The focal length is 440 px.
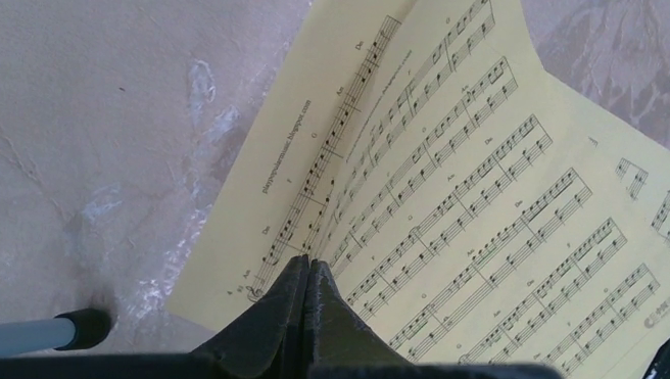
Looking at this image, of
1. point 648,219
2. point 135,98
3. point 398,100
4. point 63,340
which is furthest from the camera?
point 648,219

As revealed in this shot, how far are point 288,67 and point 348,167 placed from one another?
60mm

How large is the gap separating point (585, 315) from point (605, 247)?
1.73 inches

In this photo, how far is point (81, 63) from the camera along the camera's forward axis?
0.683ft

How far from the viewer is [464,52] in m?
0.239

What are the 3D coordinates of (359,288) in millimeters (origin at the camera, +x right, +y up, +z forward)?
(13, -56, 246)

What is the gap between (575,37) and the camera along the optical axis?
0.248 metres

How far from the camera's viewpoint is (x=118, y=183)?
0.716ft

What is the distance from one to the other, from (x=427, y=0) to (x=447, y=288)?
0.160 m

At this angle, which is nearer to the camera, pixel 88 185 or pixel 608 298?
pixel 88 185

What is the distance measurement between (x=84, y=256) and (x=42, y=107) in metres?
0.076

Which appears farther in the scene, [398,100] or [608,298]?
[608,298]

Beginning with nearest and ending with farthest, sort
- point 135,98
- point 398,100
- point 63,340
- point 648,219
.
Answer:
point 63,340 < point 135,98 < point 398,100 < point 648,219

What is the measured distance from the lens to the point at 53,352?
0.218 metres

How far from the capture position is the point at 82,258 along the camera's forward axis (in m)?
0.220

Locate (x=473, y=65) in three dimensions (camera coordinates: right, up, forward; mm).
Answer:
(76, 68, 241)

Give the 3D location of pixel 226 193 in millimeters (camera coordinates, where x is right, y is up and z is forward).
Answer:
(-57, -2, 228)

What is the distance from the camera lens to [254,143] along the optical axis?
22.7cm

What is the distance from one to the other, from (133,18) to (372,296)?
189 millimetres

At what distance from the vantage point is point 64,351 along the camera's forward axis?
0.220 m

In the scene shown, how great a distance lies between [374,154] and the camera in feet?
0.780

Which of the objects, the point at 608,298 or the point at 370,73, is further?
the point at 608,298

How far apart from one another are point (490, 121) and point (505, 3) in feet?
0.208
